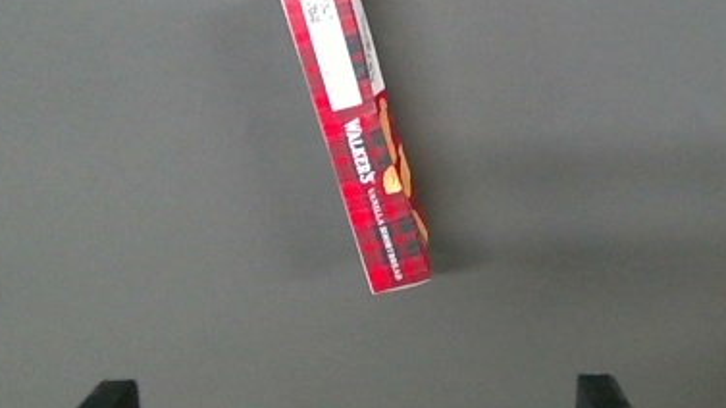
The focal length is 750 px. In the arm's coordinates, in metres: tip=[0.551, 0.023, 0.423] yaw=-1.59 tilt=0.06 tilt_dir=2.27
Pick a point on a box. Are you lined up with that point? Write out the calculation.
Box: at (322, 6)
Spot straight below the gripper: (413, 99)
Gap right in the picture ≈ -0.052 m
Gap up in the picture ≈ 0.073 m
Picture right, in the arm's axes = (cos(yaw), sin(yaw)) = (cos(-1.59), sin(-1.59)) = (-0.019, -1.000)
Picture up, in the arm's axes = (-sin(yaw), cos(yaw)) = (1.000, -0.019)
Move = gap right · picture right + gap up · picture up = -0.052 · (-0.019, -1.000) + 0.073 · (1.000, -0.019) = (0.074, 0.051) m
Goal = tip + move = (0.551, 0.023) + (0.074, 0.051) = (0.625, 0.074) m
Length of the move = √(0.074² + 0.051²) = 0.090 m
Lined up (within 0.02 m)? 0.090 ≥ 0.02, so no
